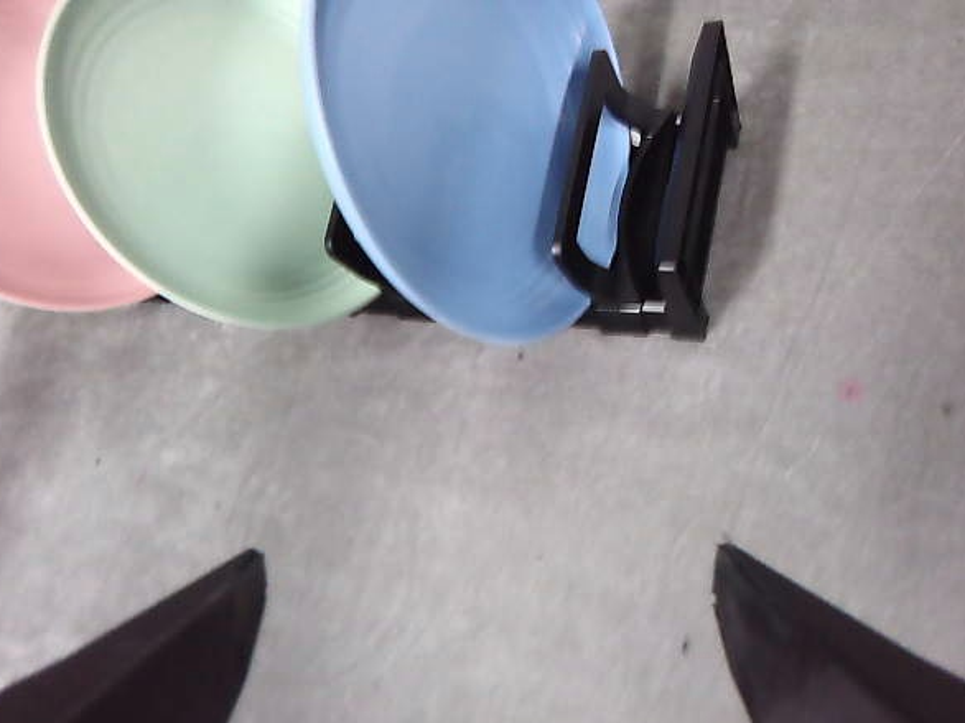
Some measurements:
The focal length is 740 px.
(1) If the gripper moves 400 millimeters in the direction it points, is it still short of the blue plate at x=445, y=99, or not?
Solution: Nope.
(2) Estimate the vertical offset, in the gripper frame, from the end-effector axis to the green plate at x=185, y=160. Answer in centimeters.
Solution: 4.5 up
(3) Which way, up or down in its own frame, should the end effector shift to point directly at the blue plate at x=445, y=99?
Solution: up
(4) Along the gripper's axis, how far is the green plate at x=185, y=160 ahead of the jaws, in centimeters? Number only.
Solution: 29.1
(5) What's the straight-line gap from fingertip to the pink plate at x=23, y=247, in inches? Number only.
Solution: 17.3
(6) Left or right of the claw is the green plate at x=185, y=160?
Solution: left
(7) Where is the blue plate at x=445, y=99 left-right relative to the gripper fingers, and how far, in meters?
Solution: 0.019 to the left
